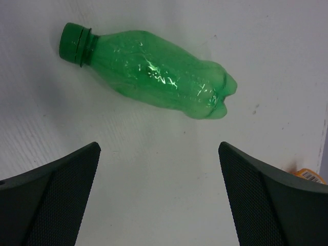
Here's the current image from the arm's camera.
length of the green bottle near [154, 74] (centimetres) ... 15.0
depth at the green bottle near [154, 74] (centimetres) ... 16.5
the green bottle near [154, 74] width across (centimetres) ... 5.9
